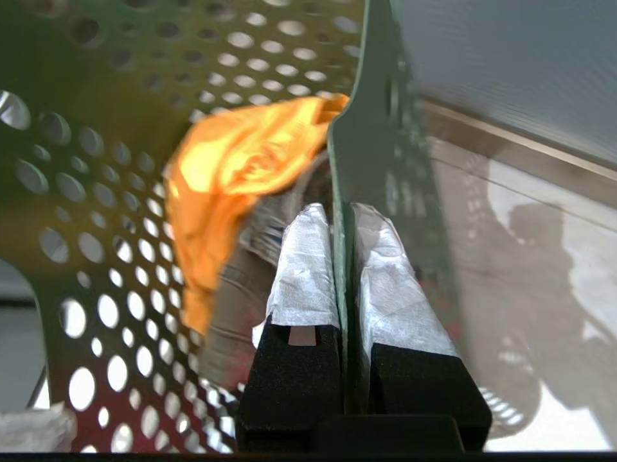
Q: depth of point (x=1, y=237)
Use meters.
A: 0.171 m from the camera.
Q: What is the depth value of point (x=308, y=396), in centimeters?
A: It's about 7.0 cm away.
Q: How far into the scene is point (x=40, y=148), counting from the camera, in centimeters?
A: 19.3 cm from the camera.
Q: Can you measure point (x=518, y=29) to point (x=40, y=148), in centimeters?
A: approx 31.1 cm
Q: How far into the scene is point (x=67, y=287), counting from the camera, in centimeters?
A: That's 20.1 cm.
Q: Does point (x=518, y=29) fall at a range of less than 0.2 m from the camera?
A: Nope
